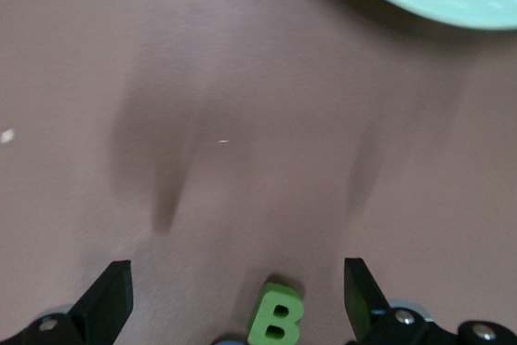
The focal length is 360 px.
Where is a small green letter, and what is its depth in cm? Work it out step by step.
Pixel: (274, 332)
Opposite edges: (254, 312), (296, 323)
Size in pixels = sqrt((296 - 254)^2 + (323 - 312)^2) = 43 px
Actual size ≈ 2.3 cm
Distance from the camera = focal length * actual size / size in pixels = 360 * 2.3 / 43 = 19.3 cm
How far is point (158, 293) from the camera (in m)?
0.180
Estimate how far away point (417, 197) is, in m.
0.183
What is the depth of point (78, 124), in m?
0.165
